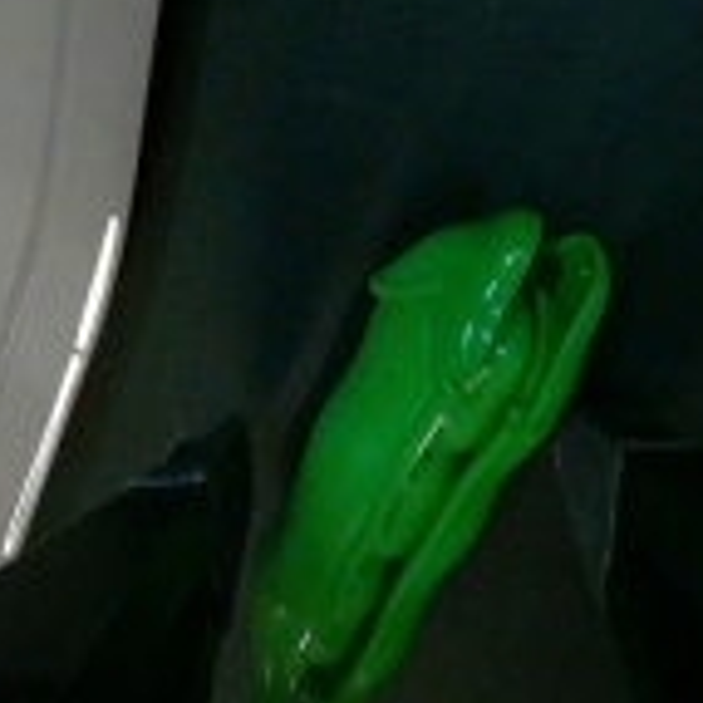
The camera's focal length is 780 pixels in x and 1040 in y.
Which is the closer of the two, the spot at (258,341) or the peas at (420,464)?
the peas at (420,464)

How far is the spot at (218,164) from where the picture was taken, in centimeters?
14.5 centimetres

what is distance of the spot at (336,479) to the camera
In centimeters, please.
13.7 centimetres

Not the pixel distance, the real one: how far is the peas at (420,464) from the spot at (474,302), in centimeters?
2.3 centimetres

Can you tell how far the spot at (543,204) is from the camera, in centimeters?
13.8 centimetres

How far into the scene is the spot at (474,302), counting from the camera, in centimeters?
12.3 centimetres

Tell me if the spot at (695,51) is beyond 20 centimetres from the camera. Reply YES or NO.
NO

